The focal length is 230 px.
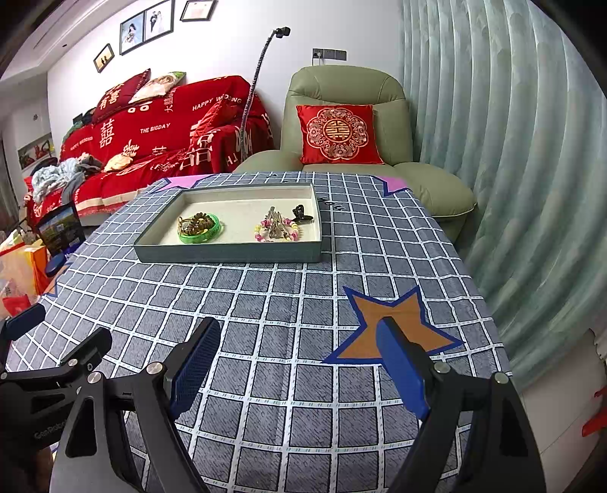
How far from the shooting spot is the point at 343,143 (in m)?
1.02

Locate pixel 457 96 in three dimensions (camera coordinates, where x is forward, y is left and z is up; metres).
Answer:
(0.688, -0.749, 0.763)

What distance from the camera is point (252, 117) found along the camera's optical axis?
4.506 ft

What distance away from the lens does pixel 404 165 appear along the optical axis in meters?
1.04

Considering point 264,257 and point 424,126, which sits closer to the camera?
point 264,257

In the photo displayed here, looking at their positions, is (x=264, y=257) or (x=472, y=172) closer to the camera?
(x=264, y=257)

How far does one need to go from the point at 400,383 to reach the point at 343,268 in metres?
0.24

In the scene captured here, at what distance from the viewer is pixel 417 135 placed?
3.821 feet

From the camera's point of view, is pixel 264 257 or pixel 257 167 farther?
pixel 257 167

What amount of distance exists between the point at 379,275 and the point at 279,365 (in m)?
0.18

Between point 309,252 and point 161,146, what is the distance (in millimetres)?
1758

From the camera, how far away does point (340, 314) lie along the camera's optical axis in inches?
9.99

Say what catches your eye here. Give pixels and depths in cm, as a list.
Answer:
- orange star [410,318]: 24.4 cm

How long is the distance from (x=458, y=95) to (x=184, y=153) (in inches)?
60.06

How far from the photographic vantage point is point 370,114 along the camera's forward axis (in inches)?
41.02

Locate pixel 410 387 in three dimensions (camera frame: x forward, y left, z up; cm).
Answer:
(6.5, -3.9, -4.4)

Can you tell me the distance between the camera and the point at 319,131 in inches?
40.54

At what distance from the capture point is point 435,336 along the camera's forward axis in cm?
22.2
